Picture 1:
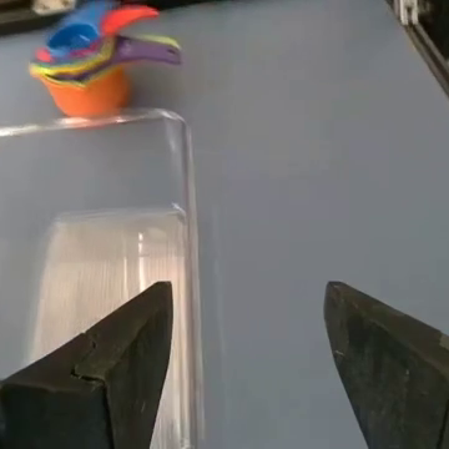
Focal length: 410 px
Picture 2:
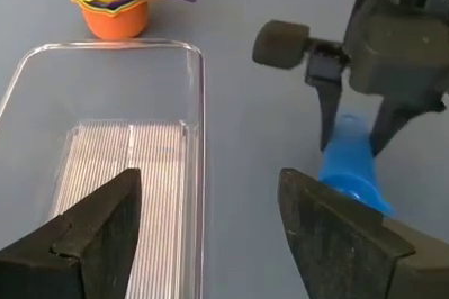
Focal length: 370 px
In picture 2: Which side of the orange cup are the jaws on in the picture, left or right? right
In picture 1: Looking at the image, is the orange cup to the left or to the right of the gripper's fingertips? left
